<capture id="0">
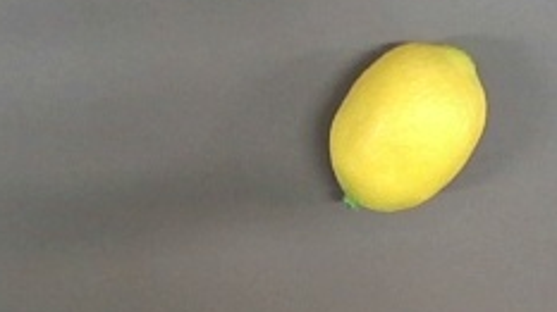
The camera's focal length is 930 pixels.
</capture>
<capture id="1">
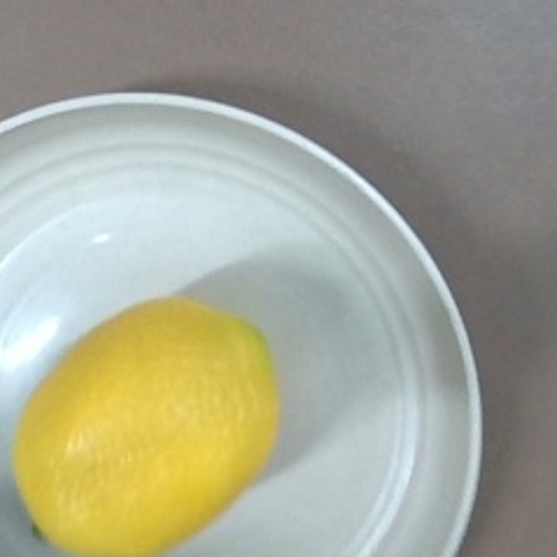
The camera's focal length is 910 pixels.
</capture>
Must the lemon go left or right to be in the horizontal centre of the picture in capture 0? Left.
